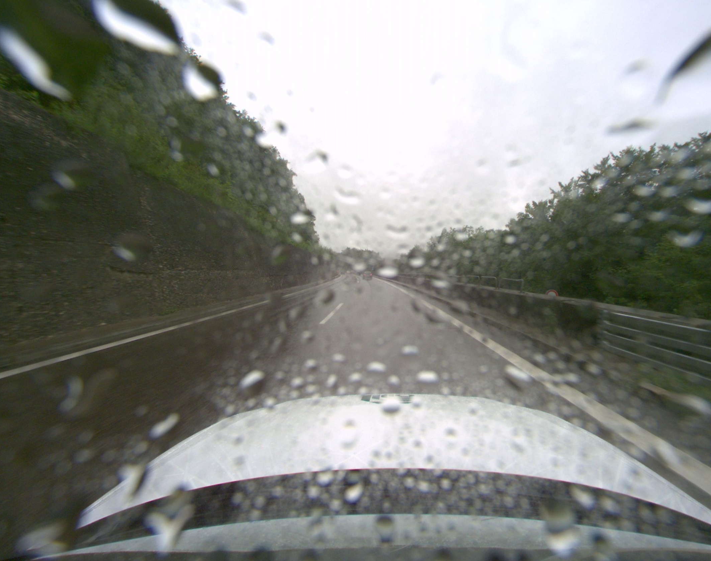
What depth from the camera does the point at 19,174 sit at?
819 cm

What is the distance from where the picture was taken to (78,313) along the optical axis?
27.8ft

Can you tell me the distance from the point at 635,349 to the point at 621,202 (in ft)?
82.9

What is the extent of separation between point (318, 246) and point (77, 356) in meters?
48.4

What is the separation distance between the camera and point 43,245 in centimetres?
812

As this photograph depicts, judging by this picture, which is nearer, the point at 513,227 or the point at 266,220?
the point at 513,227

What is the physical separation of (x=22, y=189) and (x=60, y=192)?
0.87 meters

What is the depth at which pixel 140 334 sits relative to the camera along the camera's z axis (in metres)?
9.08

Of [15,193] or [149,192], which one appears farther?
[149,192]

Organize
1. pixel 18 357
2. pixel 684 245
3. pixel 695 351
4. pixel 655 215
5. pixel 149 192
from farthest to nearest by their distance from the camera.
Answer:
pixel 655 215
pixel 684 245
pixel 149 192
pixel 18 357
pixel 695 351

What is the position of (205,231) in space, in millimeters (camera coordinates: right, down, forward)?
(-6989, -2311, 16056)

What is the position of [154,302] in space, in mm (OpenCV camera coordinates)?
(-6411, 675, 11171)

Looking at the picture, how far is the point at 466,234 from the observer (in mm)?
55488

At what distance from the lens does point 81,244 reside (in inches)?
360

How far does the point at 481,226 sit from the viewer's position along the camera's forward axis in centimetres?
5514

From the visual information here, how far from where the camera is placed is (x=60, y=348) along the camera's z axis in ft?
23.4

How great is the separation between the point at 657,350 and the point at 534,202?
31018 millimetres

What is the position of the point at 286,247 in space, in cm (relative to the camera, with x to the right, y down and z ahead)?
(-627, -311, 3107)

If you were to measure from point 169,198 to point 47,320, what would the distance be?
7.42 meters

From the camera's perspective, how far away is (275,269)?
25416mm

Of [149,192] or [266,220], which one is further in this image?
[266,220]

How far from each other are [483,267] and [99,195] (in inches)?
1288

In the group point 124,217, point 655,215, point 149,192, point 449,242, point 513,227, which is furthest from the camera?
point 449,242
